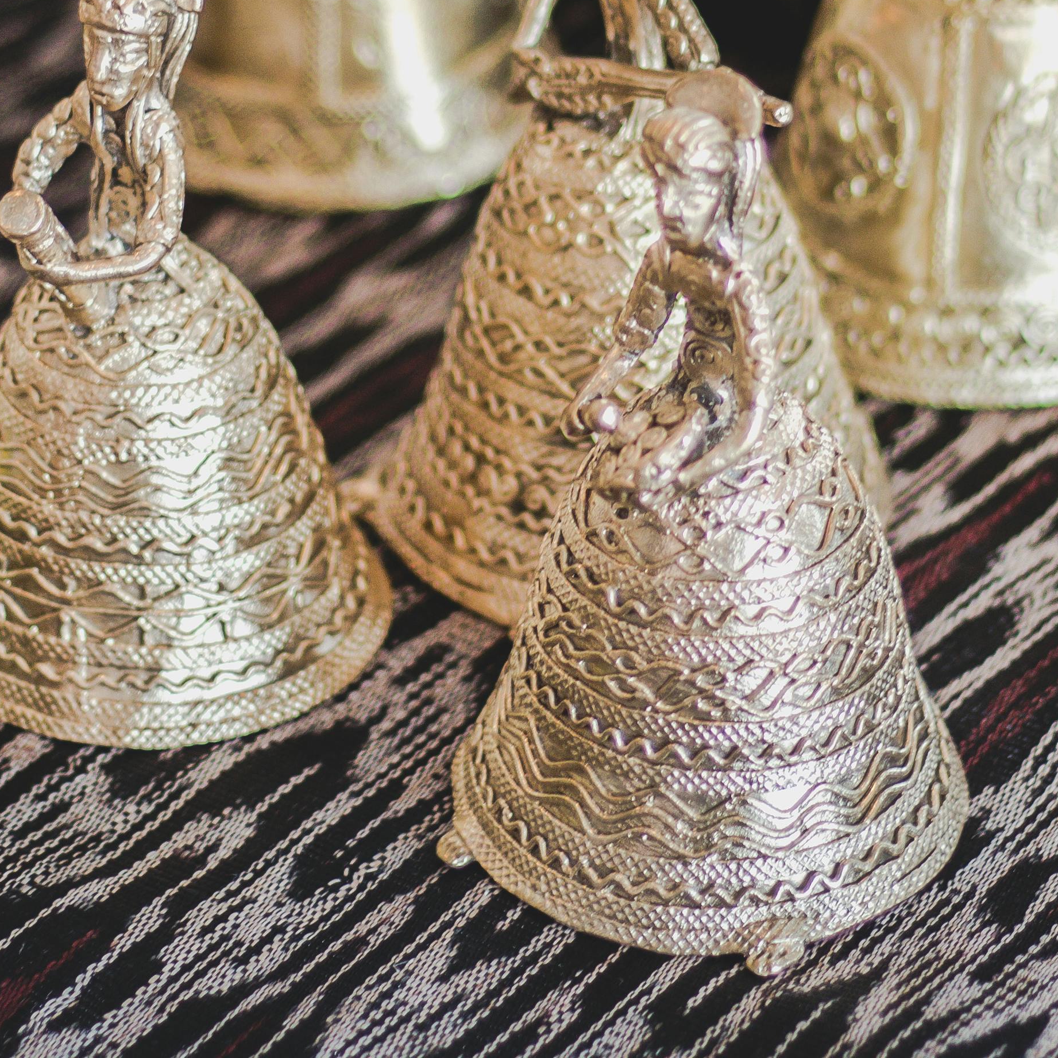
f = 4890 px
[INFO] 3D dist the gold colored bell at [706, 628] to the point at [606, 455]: 2.4 cm
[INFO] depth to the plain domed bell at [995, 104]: 68.3 cm
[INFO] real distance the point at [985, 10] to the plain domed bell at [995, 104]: 1.3 cm
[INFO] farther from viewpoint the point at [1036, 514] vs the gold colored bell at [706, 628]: The point at [1036, 514]
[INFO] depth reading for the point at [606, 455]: 59.5 cm
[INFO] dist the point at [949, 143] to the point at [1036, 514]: 5.3 cm
